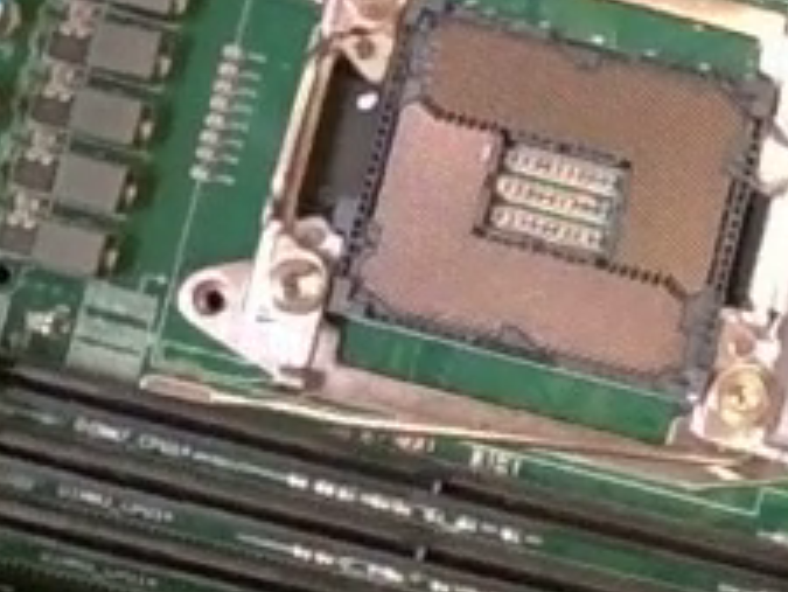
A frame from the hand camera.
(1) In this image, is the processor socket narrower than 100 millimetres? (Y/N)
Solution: Y
